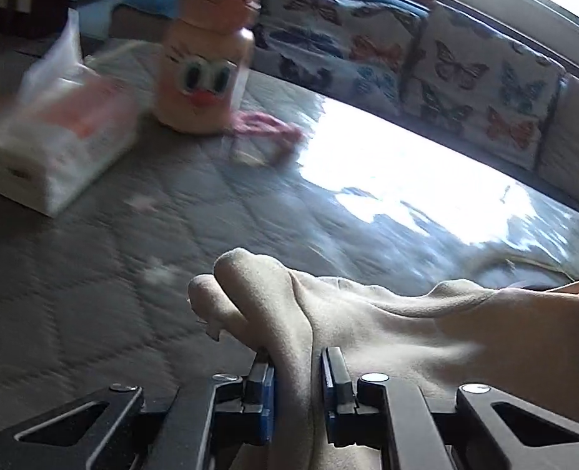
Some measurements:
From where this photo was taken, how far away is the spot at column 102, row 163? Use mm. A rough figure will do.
about 339 millimetres

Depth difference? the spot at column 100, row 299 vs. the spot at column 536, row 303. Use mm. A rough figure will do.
about 50 millimetres

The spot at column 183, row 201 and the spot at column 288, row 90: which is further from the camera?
the spot at column 288, row 90

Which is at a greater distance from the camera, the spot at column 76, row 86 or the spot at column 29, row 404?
the spot at column 76, row 86

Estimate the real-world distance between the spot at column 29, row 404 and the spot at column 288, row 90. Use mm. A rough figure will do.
about 504 millimetres

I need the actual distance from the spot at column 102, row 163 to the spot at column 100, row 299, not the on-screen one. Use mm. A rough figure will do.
about 129 millimetres

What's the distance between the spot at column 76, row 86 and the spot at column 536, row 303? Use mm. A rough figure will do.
about 340 millimetres

